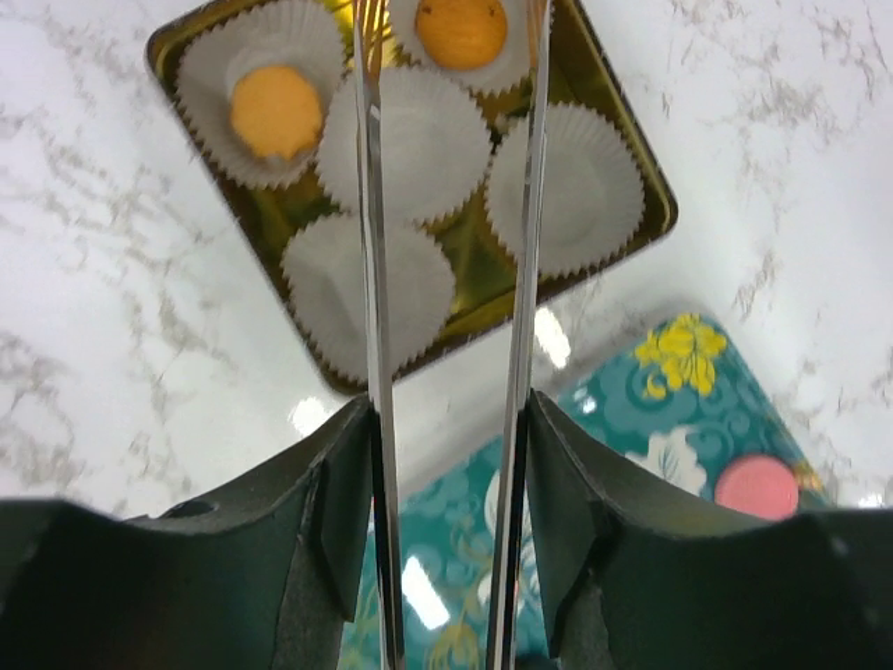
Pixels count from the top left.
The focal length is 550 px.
Question: If the teal floral tray near (677,404) were slid to the orange cookie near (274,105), which way would it move in the image, down or up?
Answer: up

Question: gripper right or left of the orange cookie?
Answer: right

Question: Which direction, right or left, would a robot push the teal floral tray near (677,404) to get it to the orange cookie?
Answer: left

Question: Given that the white paper cup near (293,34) won't move, must the teal floral tray near (677,404) go left or right to reach it?
Answer: left

Question: Moving the teal floral tray near (677,404) toward the white paper cup: up or down, as seen in the picture?
Answer: up

